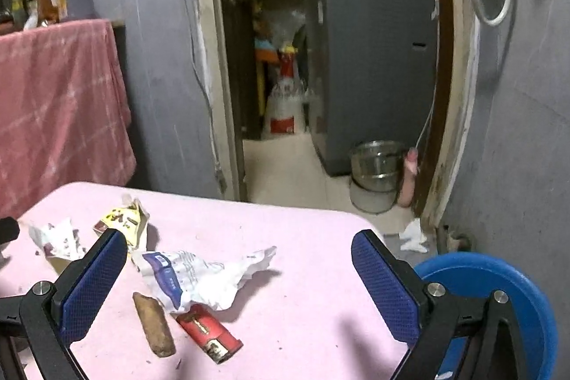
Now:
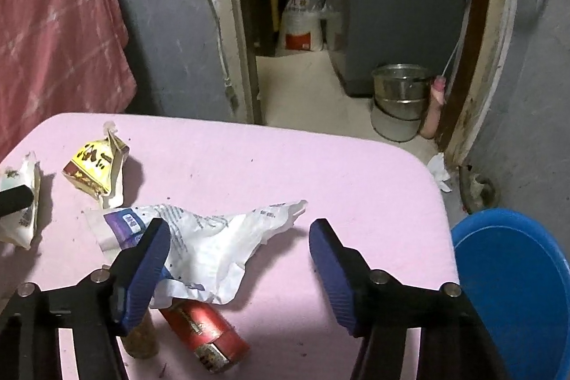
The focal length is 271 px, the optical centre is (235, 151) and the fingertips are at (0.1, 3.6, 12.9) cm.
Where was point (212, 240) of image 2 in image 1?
[214, 276]
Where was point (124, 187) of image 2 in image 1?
[147, 242]
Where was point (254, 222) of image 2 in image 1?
[242, 264]
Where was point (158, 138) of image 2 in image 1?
[169, 209]
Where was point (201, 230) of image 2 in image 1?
[207, 269]
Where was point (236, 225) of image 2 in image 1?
[230, 267]
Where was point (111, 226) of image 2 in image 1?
[149, 261]
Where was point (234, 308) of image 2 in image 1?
[229, 320]
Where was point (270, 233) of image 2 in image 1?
[253, 268]
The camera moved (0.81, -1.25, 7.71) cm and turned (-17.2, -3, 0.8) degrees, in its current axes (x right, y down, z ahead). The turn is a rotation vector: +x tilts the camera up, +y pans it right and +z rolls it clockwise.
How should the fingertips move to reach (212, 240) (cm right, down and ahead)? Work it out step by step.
In image 1: (214, 276)
Lens distortion: too large to triangulate
Depth by eye ≈ 12.7 cm
Right of the camera = (x − centre x) × depth / focal length = (212 − 235) × 12.7 / 271 = -1.1 cm
Down from the camera = (y − centre y) × depth / focal length = (240 − 151) × 12.7 / 271 = 4.2 cm
From the fingertips = (right, down, depth) − fingertips = (-1.1, 4.2, 12.7) − (0.1, 3.6, 12.9) = (-1.2, 0.6, -0.2) cm
Between the fingers? yes
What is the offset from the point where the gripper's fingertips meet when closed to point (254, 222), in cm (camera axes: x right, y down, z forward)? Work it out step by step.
In image 1: (242, 264)
Lens distortion: too large to triangulate
Depth by eye ≈ 12.1 cm
Right of the camera = (x − centre x) × depth / focal length = (254 − 235) × 12.1 / 271 = 0.8 cm
Down from the camera = (y − centre y) × depth / focal length = (222 − 151) × 12.1 / 271 = 3.2 cm
From the fingertips = (right, down, depth) − fingertips = (0.8, 3.2, 12.1) − (0.1, 3.6, 12.9) = (0.7, -0.4, -0.8) cm
Between the fingers? yes
